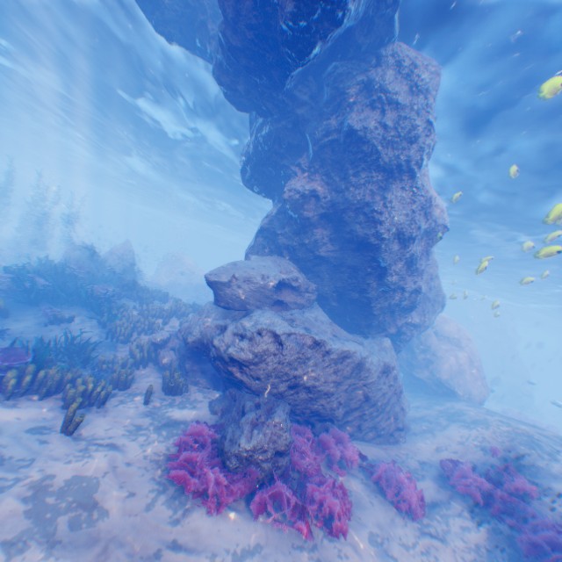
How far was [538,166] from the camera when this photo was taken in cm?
1209

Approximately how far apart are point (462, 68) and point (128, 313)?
51.8ft

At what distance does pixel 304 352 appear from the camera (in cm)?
781

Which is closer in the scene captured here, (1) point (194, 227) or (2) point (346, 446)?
(2) point (346, 446)

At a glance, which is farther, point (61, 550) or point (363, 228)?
point (363, 228)

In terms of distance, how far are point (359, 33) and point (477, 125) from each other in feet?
21.5

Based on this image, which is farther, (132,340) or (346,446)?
(132,340)

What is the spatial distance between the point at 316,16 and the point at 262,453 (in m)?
9.27

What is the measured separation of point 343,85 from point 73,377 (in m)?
11.7

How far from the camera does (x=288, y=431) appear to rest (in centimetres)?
664

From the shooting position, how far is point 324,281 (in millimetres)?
11312

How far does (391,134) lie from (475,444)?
1092 centimetres

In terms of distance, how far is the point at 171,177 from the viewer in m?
30.2

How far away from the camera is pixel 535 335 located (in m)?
60.8

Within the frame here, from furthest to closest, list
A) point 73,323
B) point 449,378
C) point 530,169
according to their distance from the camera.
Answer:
1. point 449,378
2. point 530,169
3. point 73,323

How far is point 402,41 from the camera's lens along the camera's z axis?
344 inches

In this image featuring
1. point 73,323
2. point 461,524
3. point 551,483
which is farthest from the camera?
point 73,323

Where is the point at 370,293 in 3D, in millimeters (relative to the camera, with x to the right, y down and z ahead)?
(3241, 463, 10219)

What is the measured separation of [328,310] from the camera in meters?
11.9

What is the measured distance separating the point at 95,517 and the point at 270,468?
3354mm

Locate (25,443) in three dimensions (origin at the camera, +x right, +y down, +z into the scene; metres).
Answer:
(-4.84, 3.06, 5.31)

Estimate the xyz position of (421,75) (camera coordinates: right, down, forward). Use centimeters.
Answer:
(414, -605, 826)

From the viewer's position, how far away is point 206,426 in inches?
263
